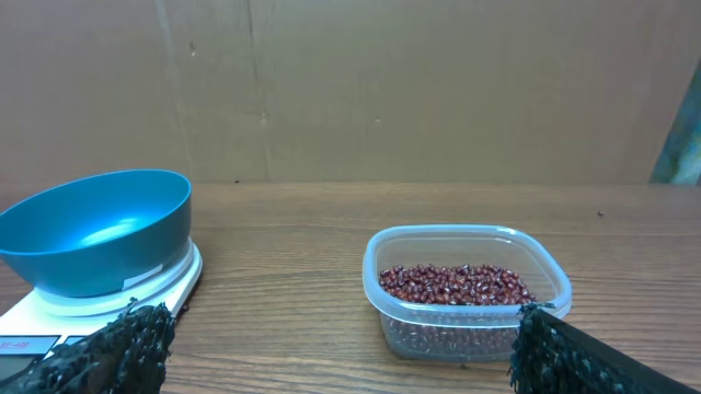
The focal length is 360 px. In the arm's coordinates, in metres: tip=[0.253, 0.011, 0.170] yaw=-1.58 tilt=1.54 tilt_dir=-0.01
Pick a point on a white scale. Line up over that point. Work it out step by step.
White scale: pixel (52, 319)
Where the gripper would land: below the image
Offset right in the image ≈ -0.268 m
Offset up in the image ≈ 0.162 m
Image right, in the arm's axes = (cos(yaw), sin(yaw)) = (cos(-1.58), sin(-1.58)) = (-0.009, -1.000)
Image up, in the arm's axes = (-sin(yaw), cos(yaw)) = (1.000, -0.009)
Move = offset right * image right + offset up * image up = -0.268 * (-0.009, -1.000) + 0.162 * (1.000, -0.009) = (0.164, 0.267) m
Goal = tip + move = (0.253, 0.011) + (0.164, 0.267) = (0.417, 0.278) m
Distance to move = sqrt(0.164^2 + 0.267^2) = 0.313 m
Lined up before moving (within 0.02 m)? 0.313 >= 0.02, so no
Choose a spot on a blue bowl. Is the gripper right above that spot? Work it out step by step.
Blue bowl: pixel (81, 231)
Where the gripper would land: below the image
Offset right in the image ≈ -0.298 m
Offset up in the image ≈ 0.260 m
Image right, in the arm's axes = (cos(yaw), sin(yaw)) = (cos(-1.58), sin(-1.58)) = (-0.009, -1.000)
Image up, in the arm's axes = (-sin(yaw), cos(yaw)) = (1.000, -0.009)
Move = offset right * image right + offset up * image up = -0.298 * (-0.009, -1.000) + 0.260 * (1.000, -0.009) = (0.263, 0.296) m
Goal = tip + move = (0.253, 0.011) + (0.263, 0.296) = (0.516, 0.307) m
Distance to move = sqrt(0.263^2 + 0.296^2) = 0.396 m
Lined up (within 0.02 m)? 0.396 >= 0.02, so no
